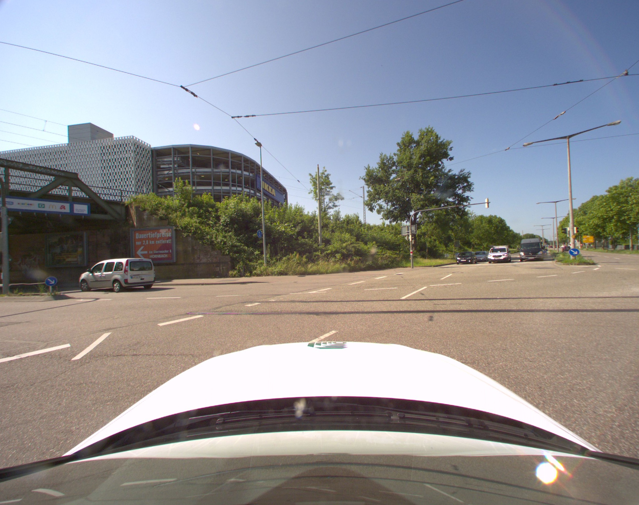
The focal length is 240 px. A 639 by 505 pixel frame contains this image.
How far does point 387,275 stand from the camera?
16582mm

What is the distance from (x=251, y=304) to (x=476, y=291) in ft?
25.1

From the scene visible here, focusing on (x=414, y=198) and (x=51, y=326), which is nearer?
(x=51, y=326)

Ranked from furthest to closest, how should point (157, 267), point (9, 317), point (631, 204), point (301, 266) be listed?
point (631, 204) → point (301, 266) → point (157, 267) → point (9, 317)

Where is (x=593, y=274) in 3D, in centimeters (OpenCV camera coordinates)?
(1299, 111, 1154)

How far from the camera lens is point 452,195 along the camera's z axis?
118ft

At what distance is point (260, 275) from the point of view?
17.9 meters

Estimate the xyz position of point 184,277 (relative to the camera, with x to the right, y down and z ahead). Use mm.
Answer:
(-10970, 2026, 18748)

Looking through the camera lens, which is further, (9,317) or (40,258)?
(40,258)

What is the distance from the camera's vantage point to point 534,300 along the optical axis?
21.1 ft

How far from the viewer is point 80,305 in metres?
9.05

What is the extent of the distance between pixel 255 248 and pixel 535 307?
18.7 meters

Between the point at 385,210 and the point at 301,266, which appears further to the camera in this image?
the point at 385,210

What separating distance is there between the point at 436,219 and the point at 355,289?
88.4ft

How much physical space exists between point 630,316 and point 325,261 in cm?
1666

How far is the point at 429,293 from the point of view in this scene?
27.4 feet

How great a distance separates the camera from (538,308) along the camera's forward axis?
5.72 meters

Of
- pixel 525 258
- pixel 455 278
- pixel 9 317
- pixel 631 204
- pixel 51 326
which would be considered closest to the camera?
pixel 51 326

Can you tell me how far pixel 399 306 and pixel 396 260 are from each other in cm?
2080

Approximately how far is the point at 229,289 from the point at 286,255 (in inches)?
336

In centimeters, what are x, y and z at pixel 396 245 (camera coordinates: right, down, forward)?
(957, -77, 3149)

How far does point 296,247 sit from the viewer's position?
20666 millimetres

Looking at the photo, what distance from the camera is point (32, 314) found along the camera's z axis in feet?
25.6
